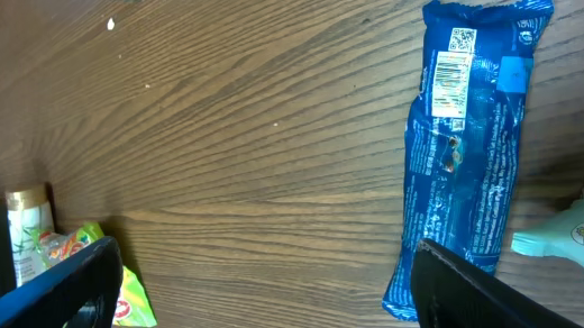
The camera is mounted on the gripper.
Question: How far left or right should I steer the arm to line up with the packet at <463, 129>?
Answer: right: 0.11 meters

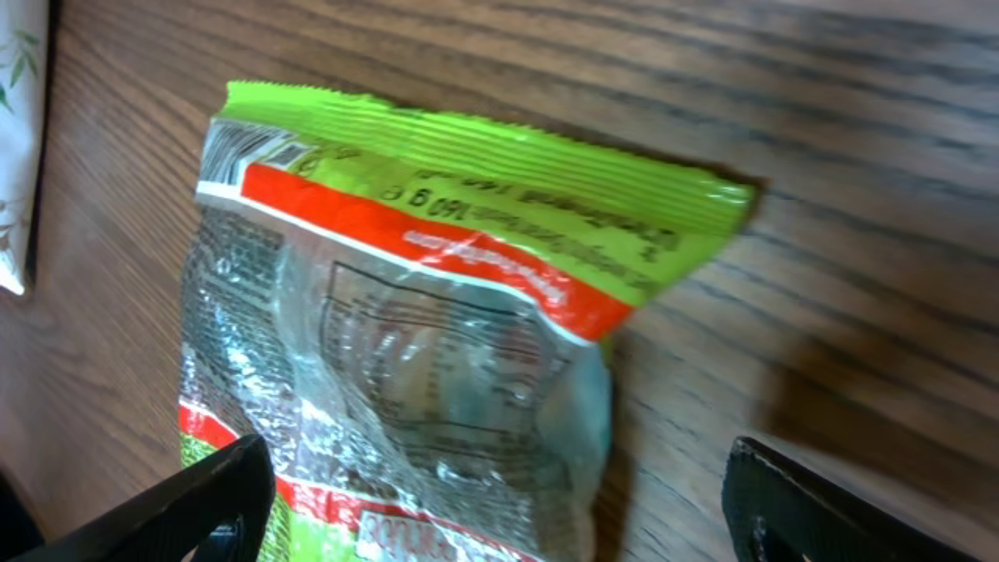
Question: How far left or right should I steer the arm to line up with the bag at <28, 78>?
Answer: left: 0.21 meters

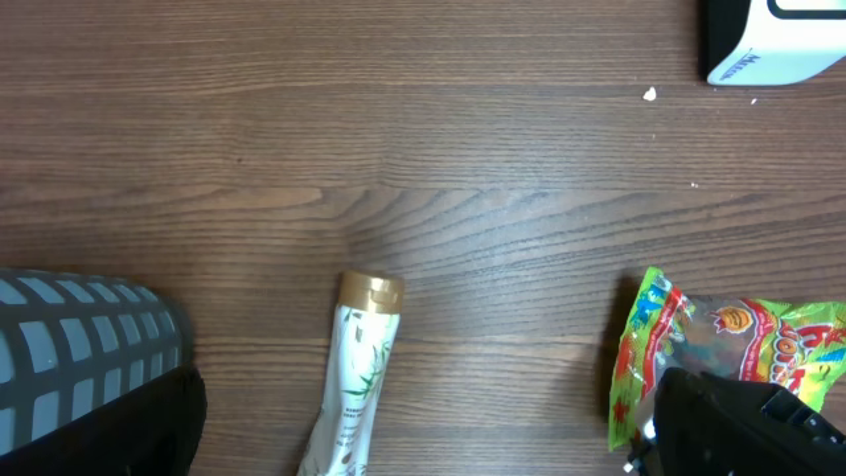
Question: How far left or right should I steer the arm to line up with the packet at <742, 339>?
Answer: right: 0.23 meters

